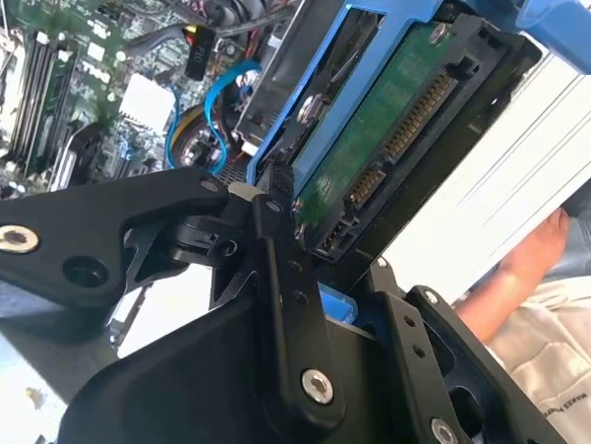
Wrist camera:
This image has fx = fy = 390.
<question>What is the distance between the surface at [69, 319] and the surface at [571, 301], measured point to point?</question>
<answer>77.4 centimeters</answer>
<question>So how far away from us is the surface at [160, 164] in this picture?</question>
<answer>40.7 centimeters</answer>
<question>which is deeper the surface at [79, 4] or the surface at [21, 316]</question>
<answer>the surface at [79, 4]</answer>
<question>What depth does the camera see the surface at [69, 319] at?</question>
<answer>6.1 centimeters</answer>
<question>From the camera's point of view, is the surface at [104, 261] or the surface at [571, 301] farther away?</question>
<answer>the surface at [571, 301]</answer>
